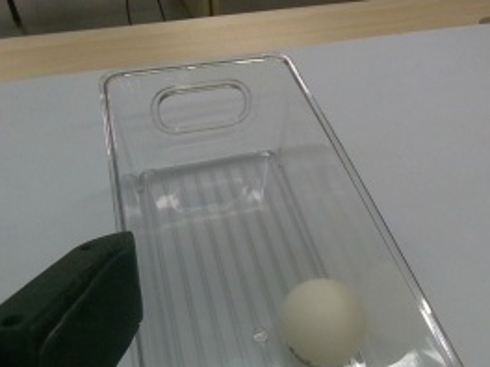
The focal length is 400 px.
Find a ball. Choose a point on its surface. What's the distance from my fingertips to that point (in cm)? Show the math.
Where the fingertips would meet: at (316, 249), depth ≈ 11.4 cm
Ball: at (322, 323), depth ≈ 17.4 cm
Ahead = object depth - fingertip depth = 17.4 - 11.4 = 6.0 cm
Right of the fingertips ≈ 0.7 cm
Down from the fingertips ≈ 3.6 cm
Distance = √(ahead² + right² + down²) = √(6.0² + 0.7² + 3.6²) = 7.0 cm
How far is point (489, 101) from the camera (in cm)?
33.2
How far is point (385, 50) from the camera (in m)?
0.361
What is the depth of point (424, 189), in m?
0.271
